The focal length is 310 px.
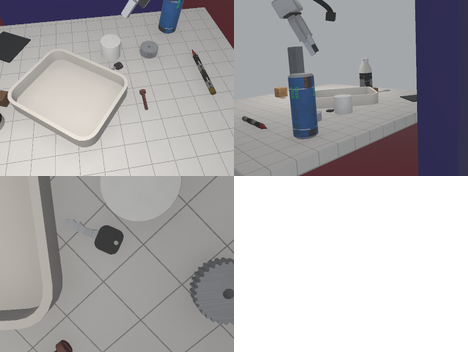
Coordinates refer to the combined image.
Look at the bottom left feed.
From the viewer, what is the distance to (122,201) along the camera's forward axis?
8.11 inches

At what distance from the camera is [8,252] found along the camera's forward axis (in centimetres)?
26.3

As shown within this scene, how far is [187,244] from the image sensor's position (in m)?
0.257

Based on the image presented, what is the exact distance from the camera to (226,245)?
256 mm

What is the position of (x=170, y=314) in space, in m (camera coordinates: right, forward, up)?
(0.045, 0.267, -0.042)

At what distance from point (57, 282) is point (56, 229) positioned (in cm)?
4.6

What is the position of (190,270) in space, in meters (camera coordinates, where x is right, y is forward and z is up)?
(0.059, 0.260, -0.005)

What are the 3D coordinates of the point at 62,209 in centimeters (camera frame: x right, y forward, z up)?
(-4.6, 25.8, 4.6)

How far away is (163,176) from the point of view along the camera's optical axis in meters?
0.203

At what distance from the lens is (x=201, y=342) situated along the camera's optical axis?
26.9cm

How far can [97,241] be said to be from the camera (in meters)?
0.257

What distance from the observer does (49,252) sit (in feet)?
0.759

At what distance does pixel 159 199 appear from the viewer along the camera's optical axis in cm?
20.5
